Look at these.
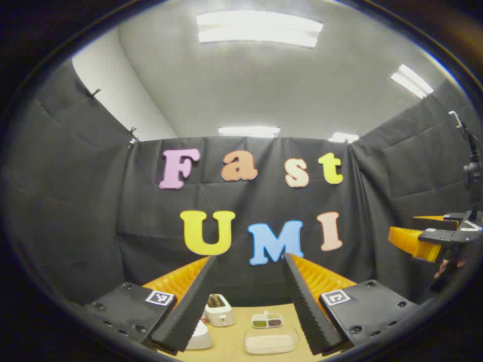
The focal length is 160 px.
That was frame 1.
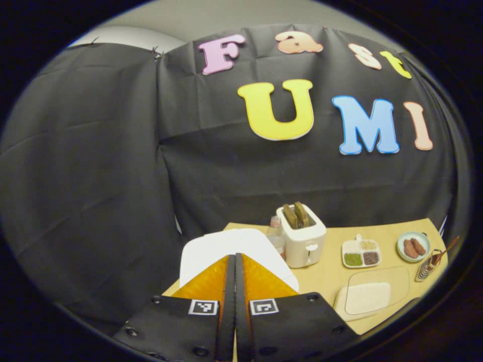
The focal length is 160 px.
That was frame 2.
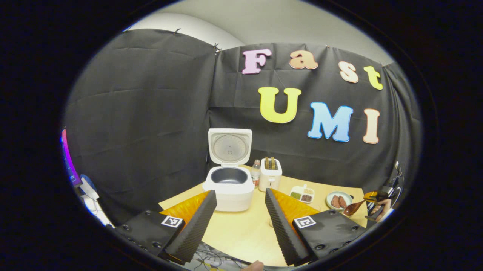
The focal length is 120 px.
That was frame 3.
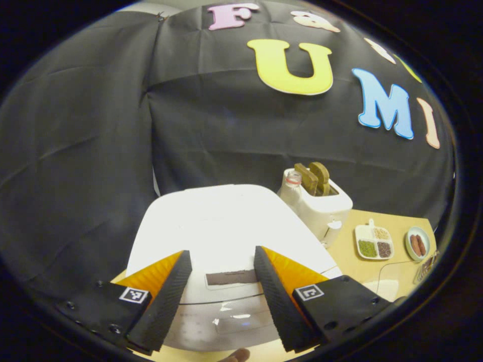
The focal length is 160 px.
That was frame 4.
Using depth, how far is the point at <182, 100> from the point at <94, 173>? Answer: 0.54 m
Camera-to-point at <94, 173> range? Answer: 0.44 m
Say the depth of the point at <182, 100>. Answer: 0.63 m
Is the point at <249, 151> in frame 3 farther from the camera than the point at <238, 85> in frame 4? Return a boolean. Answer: true
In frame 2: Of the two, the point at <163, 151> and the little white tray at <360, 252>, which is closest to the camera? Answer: the little white tray at <360, 252>
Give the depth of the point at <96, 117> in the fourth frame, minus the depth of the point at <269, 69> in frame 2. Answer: -0.23 m
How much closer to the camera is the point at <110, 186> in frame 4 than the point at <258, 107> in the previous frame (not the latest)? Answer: 0.52 m
